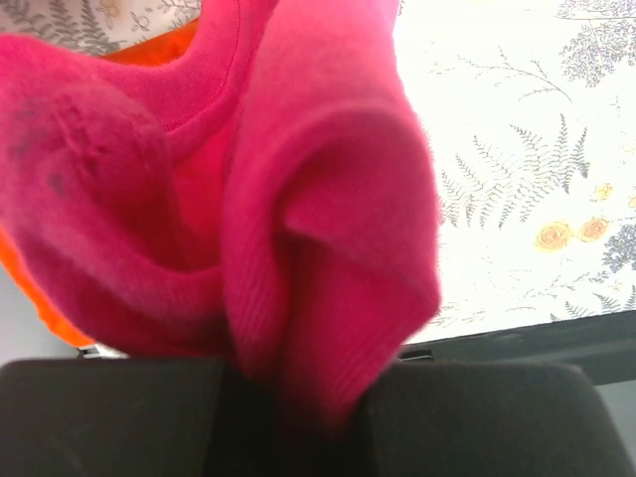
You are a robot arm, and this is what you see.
Question: Between the surface at (156, 38) and the surface at (97, 297), how far is it? Use centimeters.
Answer: As the crow flies, the surface at (97, 297) to the surface at (156, 38) is 23.3 centimetres.

Question: Can you tell how much farther the camera is from the surface at (529, 145) than from the surface at (97, 297)? Use centimeters.
Answer: Behind the surface at (97, 297), at a greater camera distance, sits the surface at (529, 145), by 24.6 centimetres.

Question: Need depth of the surface at (514, 291) from the camera. Use centimeters.
Answer: Along the camera's viewing axis, the surface at (514, 291) is 40.5 centimetres out.

Question: Depth-wise, the surface at (554, 247) or the surface at (498, 122): which comes first?
Answer: Of the surface at (554, 247) and the surface at (498, 122), the shallower in depth is the surface at (498, 122).

Question: Say the depth of the surface at (156, 38). Use centimeters.
Answer: The distance from the camera to the surface at (156, 38) is 25.3 centimetres.

Question: If you measured straight from the surface at (529, 145) to the surface at (498, 122) with a ruler, what would you get? Use centimeters.
Answer: The distance from the surface at (529, 145) to the surface at (498, 122) is 3.8 centimetres.

Question: Roughly how far is the surface at (554, 247) from the surface at (514, 291) in the actual scene? Use centimeters.
Answer: The straight-line distance between the surface at (554, 247) and the surface at (514, 291) is 5.9 centimetres.

